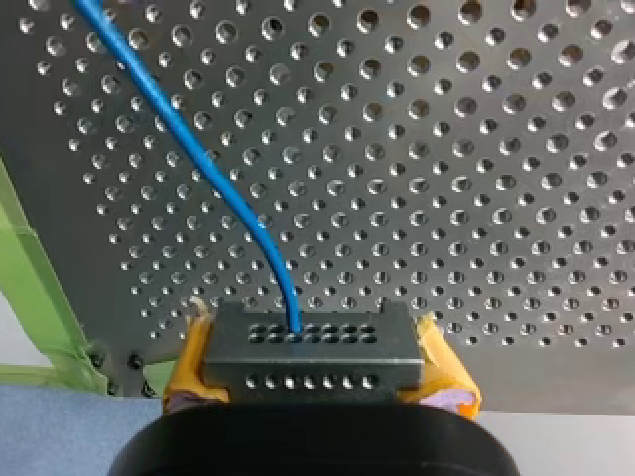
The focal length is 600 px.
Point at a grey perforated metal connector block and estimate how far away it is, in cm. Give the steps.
Pixel: (352, 359)
Endpoints: (205, 353), (419, 353)
Span in the image = 419 - 205 = 214 px
True span ~ 4.0 cm
Depth = focal length * true span / span in the image = 600 * 4.0 / 214 = 11.2 cm
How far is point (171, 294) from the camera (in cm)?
36.6
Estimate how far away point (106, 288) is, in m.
0.371
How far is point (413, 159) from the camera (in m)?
0.283
